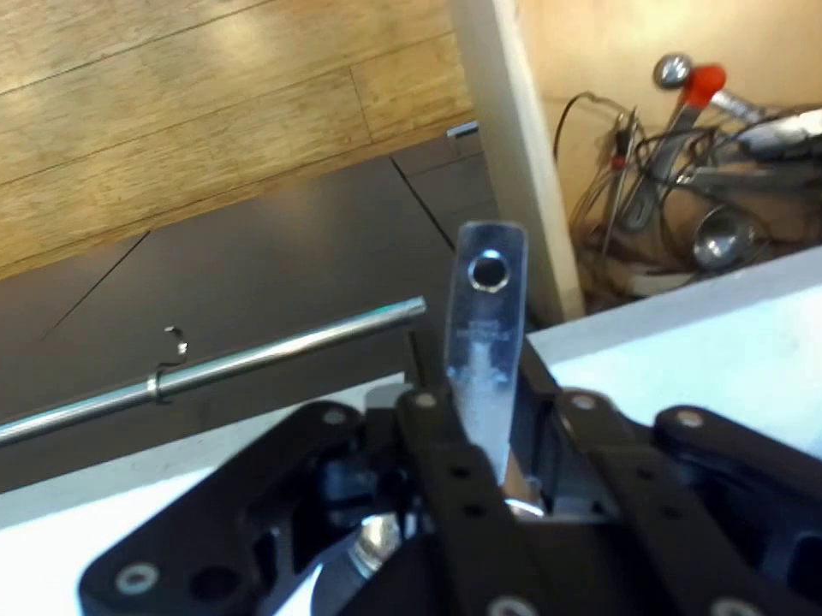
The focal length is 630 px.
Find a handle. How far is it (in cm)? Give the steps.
Location: (487, 328)
Opposite edges: (445, 348), (521, 354)
Apparent size = sqrt((521 - 445)^2 + (354 - 348)^2) = 76 px
True size: about 1.8 cm
Distance from the camera = focal length * true size / apparent size = 630 * 1.8 / 76 = 14.9 cm
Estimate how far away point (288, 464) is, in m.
0.105
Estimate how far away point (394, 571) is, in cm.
8.7
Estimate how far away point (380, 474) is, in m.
0.121
